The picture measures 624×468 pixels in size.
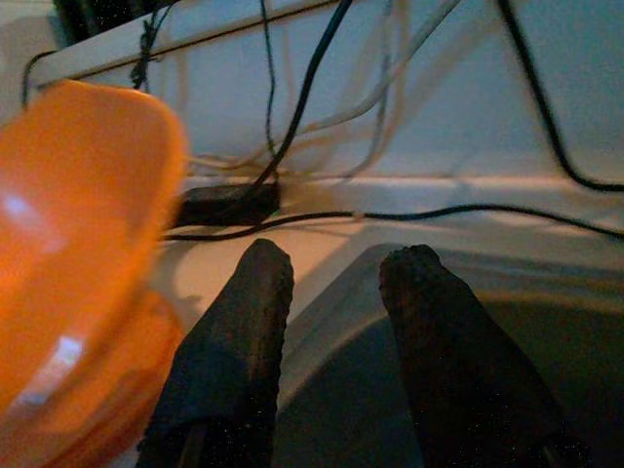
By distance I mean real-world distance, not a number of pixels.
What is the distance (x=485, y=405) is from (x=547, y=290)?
227mm

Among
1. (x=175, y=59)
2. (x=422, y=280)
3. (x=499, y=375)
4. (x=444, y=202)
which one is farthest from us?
(x=175, y=59)

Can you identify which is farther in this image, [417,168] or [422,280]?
[417,168]

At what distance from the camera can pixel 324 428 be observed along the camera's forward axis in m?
0.217

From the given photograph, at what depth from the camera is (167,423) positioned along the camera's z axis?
5.6 centimetres

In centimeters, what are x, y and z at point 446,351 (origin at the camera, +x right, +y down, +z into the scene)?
(2.4, 2.2, 6.8)

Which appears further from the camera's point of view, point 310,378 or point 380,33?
point 380,33

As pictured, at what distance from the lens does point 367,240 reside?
1.118 feet

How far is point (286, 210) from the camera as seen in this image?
1.389 feet

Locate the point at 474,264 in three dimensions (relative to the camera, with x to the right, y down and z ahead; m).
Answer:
(0.117, 0.025, 0.277)

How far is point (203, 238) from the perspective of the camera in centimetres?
39.5

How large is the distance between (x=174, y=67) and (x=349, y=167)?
0.252 m

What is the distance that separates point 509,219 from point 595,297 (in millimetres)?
90

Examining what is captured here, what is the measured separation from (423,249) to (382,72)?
0.850 feet

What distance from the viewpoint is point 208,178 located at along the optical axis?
1.630 feet

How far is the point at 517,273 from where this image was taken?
262 mm

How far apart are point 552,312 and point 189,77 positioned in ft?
1.413

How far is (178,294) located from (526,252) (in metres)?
0.269

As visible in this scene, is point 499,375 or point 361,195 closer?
point 499,375

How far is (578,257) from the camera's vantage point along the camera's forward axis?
262mm

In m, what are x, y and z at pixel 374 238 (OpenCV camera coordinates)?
(0.055, 0.008, 0.341)

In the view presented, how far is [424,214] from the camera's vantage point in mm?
344

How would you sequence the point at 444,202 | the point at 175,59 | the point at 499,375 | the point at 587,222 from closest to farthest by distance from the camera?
the point at 499,375
the point at 587,222
the point at 444,202
the point at 175,59
